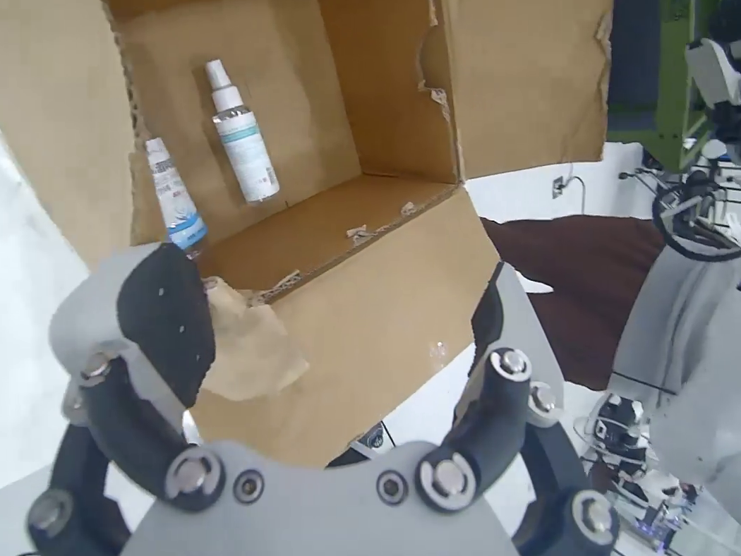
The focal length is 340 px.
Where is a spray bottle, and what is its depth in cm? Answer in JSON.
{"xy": [233, 121], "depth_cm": 31.1}
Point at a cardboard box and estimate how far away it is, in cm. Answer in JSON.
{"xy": [406, 43], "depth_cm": 29.6}
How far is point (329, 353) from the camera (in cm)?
24.4
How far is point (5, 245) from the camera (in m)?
0.276
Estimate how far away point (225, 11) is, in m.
0.314
